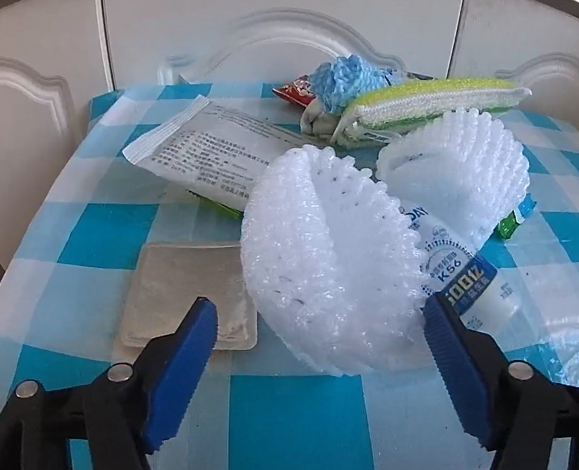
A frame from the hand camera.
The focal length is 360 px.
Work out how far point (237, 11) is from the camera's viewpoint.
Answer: 31.3cm
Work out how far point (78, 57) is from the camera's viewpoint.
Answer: 32.3cm
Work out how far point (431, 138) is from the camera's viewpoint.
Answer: 17.0cm
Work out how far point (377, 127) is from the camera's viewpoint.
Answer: 18.8cm
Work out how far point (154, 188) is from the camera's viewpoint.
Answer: 23.1cm
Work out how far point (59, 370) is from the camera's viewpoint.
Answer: 13.4cm
